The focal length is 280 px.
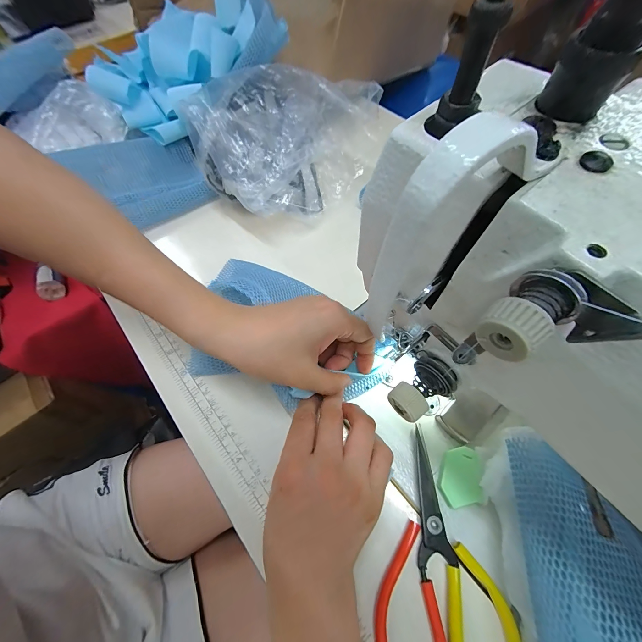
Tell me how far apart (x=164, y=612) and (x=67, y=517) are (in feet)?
0.551

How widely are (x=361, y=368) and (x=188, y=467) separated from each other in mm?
310

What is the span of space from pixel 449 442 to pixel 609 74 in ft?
0.812

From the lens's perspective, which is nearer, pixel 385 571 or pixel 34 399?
pixel 385 571

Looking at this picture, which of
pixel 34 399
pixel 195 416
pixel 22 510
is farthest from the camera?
pixel 34 399

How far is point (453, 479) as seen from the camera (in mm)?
228

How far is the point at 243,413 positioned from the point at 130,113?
44.9 centimetres

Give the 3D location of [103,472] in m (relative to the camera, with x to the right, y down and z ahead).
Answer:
(-0.297, 0.207, 0.376)

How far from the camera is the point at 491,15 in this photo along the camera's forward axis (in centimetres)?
6.8

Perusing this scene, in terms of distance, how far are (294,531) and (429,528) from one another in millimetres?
108

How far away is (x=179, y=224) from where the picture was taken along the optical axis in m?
0.384

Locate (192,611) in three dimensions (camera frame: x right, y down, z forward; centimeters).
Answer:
(-15.8, 35.8, 33.9)

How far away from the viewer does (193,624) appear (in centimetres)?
32.9

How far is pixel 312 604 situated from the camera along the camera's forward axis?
6.86 inches

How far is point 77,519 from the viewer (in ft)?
1.130

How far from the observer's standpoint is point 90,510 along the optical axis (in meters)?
0.351

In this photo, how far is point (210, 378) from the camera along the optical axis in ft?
0.922

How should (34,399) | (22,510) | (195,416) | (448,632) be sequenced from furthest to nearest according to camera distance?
1. (34,399)
2. (22,510)
3. (195,416)
4. (448,632)

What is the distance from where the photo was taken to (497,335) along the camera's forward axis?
0.071 metres

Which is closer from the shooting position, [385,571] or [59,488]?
[385,571]

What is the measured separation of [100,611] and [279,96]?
0.592 m

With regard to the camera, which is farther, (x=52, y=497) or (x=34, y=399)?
(x=34, y=399)

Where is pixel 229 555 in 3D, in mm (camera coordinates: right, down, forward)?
(-127, 323, 381)
